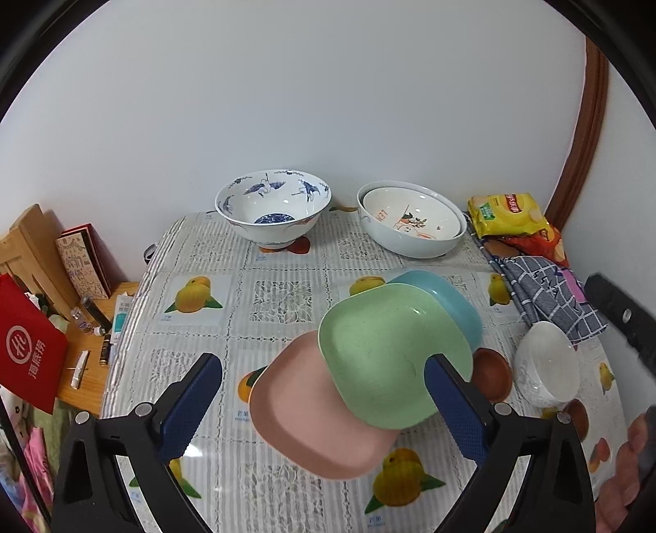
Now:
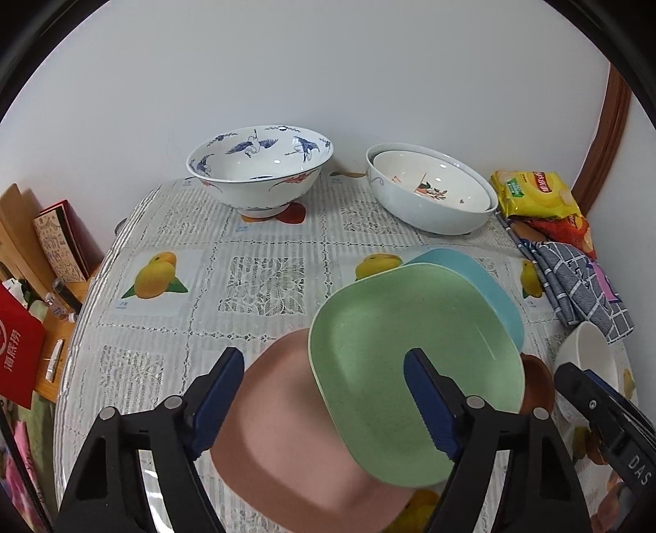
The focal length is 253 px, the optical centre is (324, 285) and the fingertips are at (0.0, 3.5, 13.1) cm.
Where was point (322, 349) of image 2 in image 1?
[328, 341]
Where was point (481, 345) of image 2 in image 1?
[441, 341]
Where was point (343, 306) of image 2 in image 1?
[340, 315]
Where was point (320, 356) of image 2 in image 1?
[326, 346]
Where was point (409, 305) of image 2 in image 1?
[387, 313]
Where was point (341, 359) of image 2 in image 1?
[341, 351]
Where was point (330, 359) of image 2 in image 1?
[334, 352]
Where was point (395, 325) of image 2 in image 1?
[378, 327]
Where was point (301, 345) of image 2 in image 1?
[312, 343]
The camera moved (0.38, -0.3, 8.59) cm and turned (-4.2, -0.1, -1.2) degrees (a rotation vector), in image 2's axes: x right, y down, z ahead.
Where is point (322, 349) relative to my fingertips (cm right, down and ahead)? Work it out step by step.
Match in image 1: (328, 341)
Lens distortion: small
Corrected for the turn = (328, 341) rotated by (4.2, 0.1, 1.2) degrees = (327, 322)
Parallax in y = 322 - 349 = -27 px
Pixels from centre = 322 - 285 = 37 px
Depth = (focal length * move down - pixels from centre * move ahead) / parallax = (253 * (-0.3) - 37 * 8.59) / (-27) = (-75.9 - 317.83) / (-27) = -393.73 / (-27) = 14.6 cm
Right of the camera = (x - centre x) * depth / focal length = (322 - 324) * 14.6 / 253 = -0.1 cm
Down from the camera = (y - centre y) * depth / focal length = (349 - 285) * 14.6 / 253 = 3.7 cm
Offset = (right, down, depth) - fingertips = (-0.1, 3.7, 14.6) - (0.0, 3.5, 13.1) = (-0.1, 0.2, 1.5) cm
Between the fingers? maybe
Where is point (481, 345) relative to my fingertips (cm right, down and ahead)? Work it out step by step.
Match in image 1: (441, 341)
Lens distortion: too large to triangulate
Depth: about 15.9 cm
Right of the camera: about 11.8 cm
Down from the camera: about 4.5 cm
Offset = (right, down, depth) - fingertips = (11.8, 4.5, 15.9) - (0.0, 3.5, 13.1) = (11.8, 1.0, 2.8) cm
Between the fingers? no
